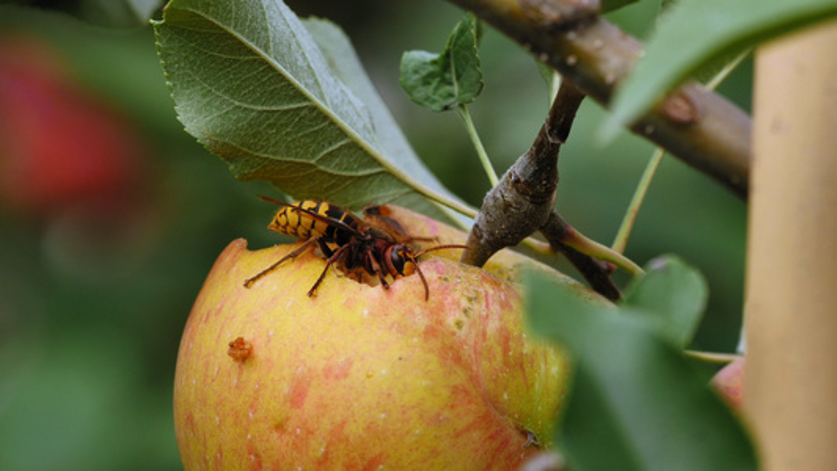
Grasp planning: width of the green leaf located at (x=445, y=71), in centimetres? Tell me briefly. That'd be about 1.5 cm.
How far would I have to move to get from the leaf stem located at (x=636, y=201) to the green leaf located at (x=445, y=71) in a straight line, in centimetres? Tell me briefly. Approximately 4.4 cm.
